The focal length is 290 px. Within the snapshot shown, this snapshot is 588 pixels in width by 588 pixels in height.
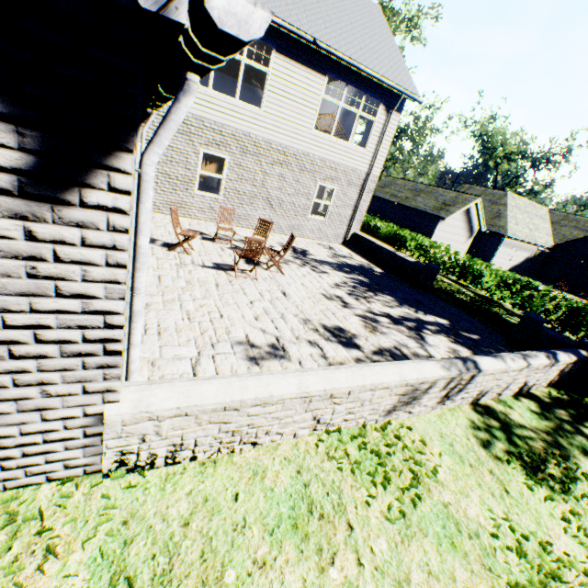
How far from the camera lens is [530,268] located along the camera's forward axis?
111ft

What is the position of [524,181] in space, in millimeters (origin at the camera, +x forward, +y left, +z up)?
(52156, -40829, 19966)

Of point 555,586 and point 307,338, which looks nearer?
point 555,586

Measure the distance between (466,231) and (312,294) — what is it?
2421cm

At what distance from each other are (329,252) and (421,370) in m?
9.11

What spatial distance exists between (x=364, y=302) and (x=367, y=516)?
5876mm

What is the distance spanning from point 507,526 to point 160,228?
10.1 meters

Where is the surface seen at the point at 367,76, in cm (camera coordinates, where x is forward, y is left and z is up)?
(1153, -286, 852)

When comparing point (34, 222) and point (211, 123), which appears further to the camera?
point (211, 123)

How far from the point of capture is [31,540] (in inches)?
83.2

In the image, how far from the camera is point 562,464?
4.49 meters

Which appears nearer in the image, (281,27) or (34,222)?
(34,222)

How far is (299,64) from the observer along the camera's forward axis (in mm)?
10539

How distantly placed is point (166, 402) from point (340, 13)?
16.2m

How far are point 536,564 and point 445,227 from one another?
25596 millimetres

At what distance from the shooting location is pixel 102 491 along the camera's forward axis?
8.25 feet

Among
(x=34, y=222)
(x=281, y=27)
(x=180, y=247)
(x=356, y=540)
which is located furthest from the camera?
(x=281, y=27)

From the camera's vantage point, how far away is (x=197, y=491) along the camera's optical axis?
8.91ft

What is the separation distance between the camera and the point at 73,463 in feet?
8.05

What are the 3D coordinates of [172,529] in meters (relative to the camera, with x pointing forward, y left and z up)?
(2.40, 0.99, -1.92)

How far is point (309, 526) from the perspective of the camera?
268 cm

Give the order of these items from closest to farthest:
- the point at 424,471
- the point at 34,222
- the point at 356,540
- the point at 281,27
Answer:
the point at 34,222, the point at 356,540, the point at 424,471, the point at 281,27

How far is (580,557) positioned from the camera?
3203 millimetres
